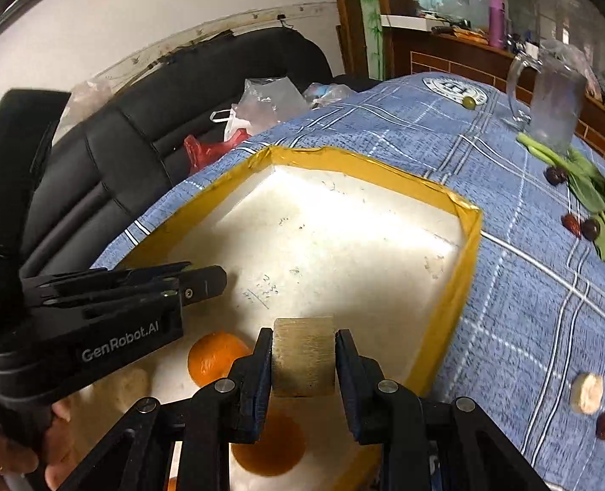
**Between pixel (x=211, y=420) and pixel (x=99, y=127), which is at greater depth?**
Pixel (x=99, y=127).

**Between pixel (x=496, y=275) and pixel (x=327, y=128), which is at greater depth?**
Pixel (x=327, y=128).

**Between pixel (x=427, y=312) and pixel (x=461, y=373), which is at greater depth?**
Pixel (x=427, y=312).

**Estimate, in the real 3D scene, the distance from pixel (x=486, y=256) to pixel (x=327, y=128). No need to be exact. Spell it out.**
Twenty-one centimetres.

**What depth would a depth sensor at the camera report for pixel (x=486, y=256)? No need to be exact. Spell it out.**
Sixteen centimetres.

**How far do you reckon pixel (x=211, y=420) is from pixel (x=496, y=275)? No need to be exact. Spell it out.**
Nineteen centimetres.

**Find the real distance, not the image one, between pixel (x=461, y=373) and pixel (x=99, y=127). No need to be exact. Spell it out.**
One hundred centimetres.

